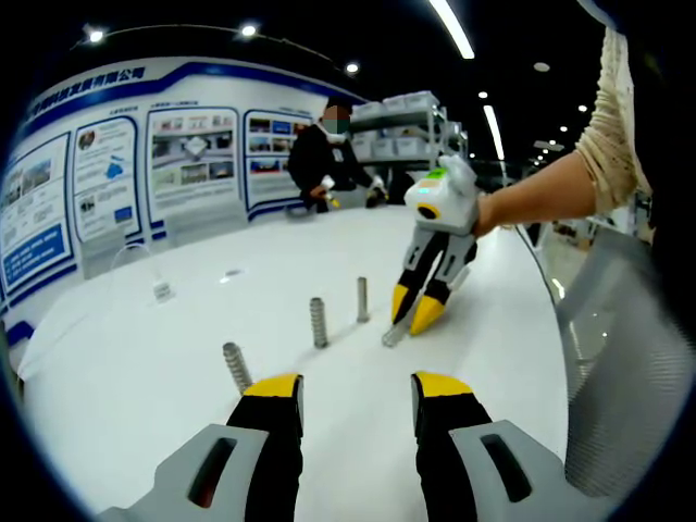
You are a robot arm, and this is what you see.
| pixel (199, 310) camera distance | 0.31 metres |
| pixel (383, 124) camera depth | 2.58 metres |
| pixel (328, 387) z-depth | 0.19 metres |
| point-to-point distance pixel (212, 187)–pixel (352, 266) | 1.96 metres |
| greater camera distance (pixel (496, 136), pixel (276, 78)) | pixel (496, 136) |
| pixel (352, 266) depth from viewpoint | 0.48 metres |
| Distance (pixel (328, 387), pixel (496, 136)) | 5.46 metres |
